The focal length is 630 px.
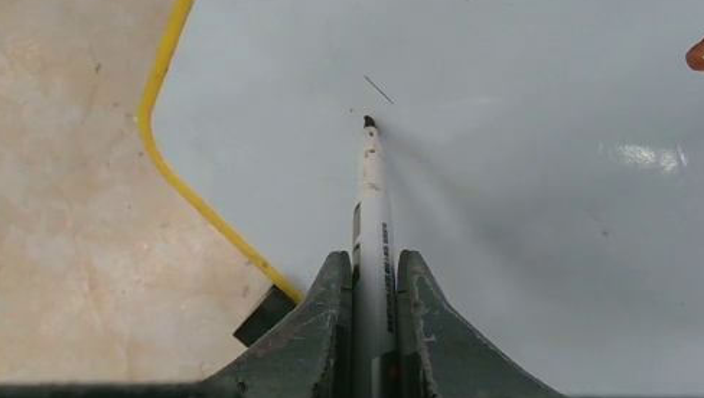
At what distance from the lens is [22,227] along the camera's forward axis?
11.38 inches

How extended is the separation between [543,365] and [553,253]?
1.83 inches

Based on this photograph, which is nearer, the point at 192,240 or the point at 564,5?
the point at 564,5

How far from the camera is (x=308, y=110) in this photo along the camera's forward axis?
0.647 feet

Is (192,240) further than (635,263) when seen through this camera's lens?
Yes

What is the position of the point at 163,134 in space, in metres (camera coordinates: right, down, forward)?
(-0.071, -0.024, 0.241)

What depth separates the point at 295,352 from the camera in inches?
3.44

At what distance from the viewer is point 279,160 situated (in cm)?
21.6

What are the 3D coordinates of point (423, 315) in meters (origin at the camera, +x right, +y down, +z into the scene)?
(0.012, 0.019, 0.100)

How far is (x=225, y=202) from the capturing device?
244 millimetres

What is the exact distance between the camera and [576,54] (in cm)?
14.4

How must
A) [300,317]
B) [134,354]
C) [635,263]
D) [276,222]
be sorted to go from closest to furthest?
1. [300,317]
2. [635,263]
3. [276,222]
4. [134,354]

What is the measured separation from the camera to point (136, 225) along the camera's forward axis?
0.29m

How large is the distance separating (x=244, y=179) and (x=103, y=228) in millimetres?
94

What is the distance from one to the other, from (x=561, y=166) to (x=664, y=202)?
27 millimetres

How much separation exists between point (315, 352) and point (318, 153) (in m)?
0.12

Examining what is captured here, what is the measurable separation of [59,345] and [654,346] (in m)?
0.24

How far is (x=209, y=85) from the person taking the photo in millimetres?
214

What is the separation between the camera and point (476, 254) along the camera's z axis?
192 millimetres

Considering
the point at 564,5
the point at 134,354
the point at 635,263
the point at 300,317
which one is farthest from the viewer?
the point at 134,354

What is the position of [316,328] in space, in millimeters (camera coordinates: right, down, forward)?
(-5, 19, 96)

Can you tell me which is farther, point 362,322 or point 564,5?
point 564,5

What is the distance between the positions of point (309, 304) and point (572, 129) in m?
0.09
